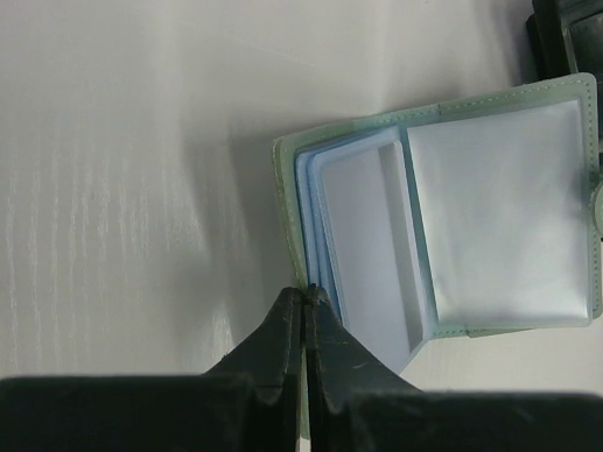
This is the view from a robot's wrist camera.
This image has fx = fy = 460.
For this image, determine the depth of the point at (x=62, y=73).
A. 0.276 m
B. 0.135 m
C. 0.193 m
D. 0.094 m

B

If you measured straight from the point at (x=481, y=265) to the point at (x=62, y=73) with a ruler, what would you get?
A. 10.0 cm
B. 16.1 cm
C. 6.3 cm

B

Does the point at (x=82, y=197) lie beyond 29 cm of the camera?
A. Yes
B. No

B

